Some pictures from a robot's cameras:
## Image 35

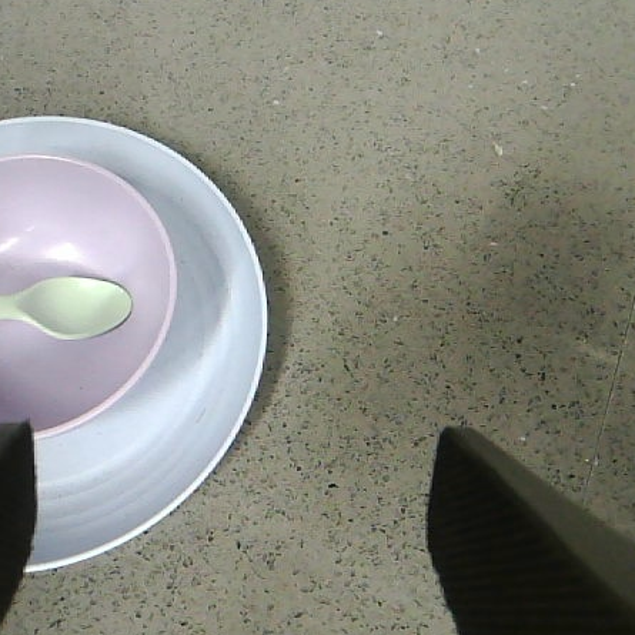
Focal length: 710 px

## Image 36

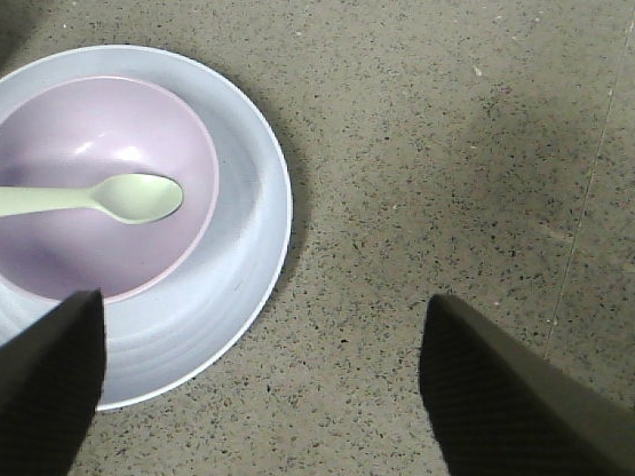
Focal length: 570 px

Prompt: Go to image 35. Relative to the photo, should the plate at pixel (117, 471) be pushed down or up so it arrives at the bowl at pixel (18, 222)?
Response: up

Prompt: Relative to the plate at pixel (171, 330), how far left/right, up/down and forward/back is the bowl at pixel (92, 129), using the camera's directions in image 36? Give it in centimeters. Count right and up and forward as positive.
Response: (-5.3, 11.6, 2.7)

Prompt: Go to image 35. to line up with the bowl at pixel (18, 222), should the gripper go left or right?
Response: left

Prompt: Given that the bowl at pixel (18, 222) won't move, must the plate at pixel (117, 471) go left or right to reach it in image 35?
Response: left

